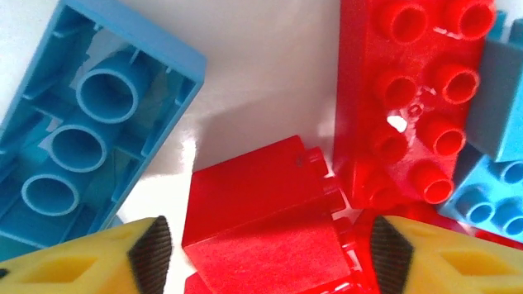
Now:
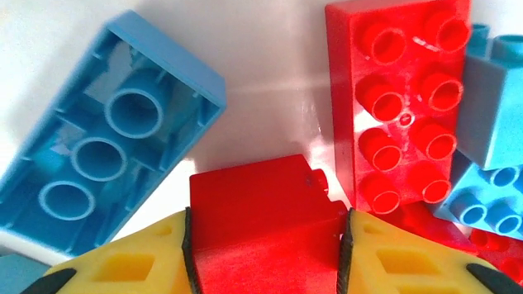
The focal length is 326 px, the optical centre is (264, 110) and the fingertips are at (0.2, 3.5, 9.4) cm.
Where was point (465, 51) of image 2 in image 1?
[485, 40]
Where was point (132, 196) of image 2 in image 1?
[119, 187]
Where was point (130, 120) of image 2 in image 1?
[106, 105]
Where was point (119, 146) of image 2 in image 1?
[96, 134]
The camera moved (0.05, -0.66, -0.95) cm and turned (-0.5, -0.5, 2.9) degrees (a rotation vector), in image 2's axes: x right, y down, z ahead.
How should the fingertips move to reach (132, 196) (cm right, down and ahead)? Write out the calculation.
Same point in image 1: (119, 187)
Lens distortion: small
With the camera's turn undone = (119, 187) rotated by (0.5, 0.5, -2.9) degrees = (127, 191)
Disparity in x = 127 − 132 = -5 px, too small to triangulate
Depth by eye ≈ 9.0 cm
Right of the camera = (x − centre x) × depth / focal length = (132 − 264) × 9.0 / 326 = -3.6 cm
Down from the camera = (y − centre y) × depth / focal length = (196 − 110) × 9.0 / 326 = 2.4 cm
Offset = (right, down, depth) − fingertips = (-3.6, 2.4, 9.0) − (0.2, 3.5, 9.4) = (-3.8, -1.1, -0.4) cm
Between the fingers? maybe
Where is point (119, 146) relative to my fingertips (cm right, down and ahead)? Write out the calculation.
Same point in image 1: (96, 134)
Lens distortion: small
With the camera's turn undone = (96, 134) rotated by (0.5, 0.5, -2.9) degrees = (101, 139)
Disparity in x = 101 − 119 = -18 px
Pixels from centre = 101 − 264 = -163 px
Depth = (focal length × move right − pixels from centre × move ahead) / disparity = (326 × 0.05 − (-163) × (-0.95)) / (-18) = (16.3 − 154.85) / (-18) = -138.55 / (-18) = 7.7 cm
Right of the camera = (x − centre x) × depth / focal length = (119 − 264) × 7.7 / 326 = -3.4 cm
Down from the camera = (y − centre y) × depth / focal length = (146 − 110) × 7.7 / 326 = 0.9 cm
Offset = (right, down, depth) − fingertips = (-3.4, 0.9, 7.7) − (0.2, 3.5, 9.4) = (-3.6, -2.6, -1.7) cm
Between the fingers? no
